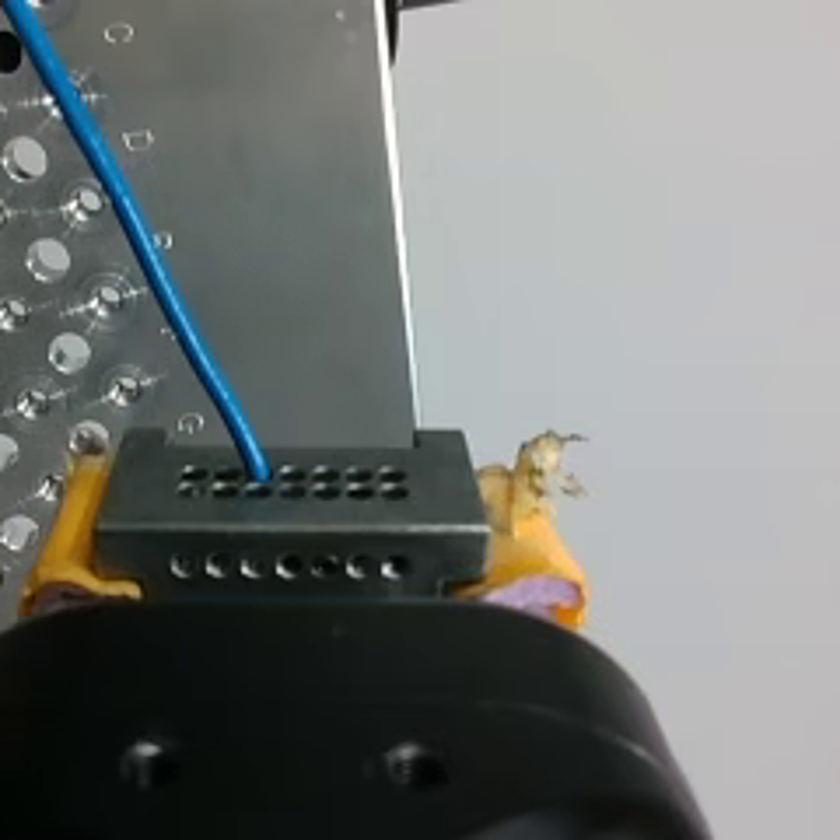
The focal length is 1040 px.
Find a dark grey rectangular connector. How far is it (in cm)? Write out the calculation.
Position in the image: (365, 519)
Edge pixels: (103, 514), (481, 514)
Apparent size = 481 - 103 = 378 px
Physical size ≈ 4.4 cm
Distance from the camera = focal length * physical size / apparent size = 1040 * 4.4 / 378 = 12.1 cm
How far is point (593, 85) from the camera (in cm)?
25.7
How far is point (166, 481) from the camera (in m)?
0.129
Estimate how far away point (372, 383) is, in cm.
22.9
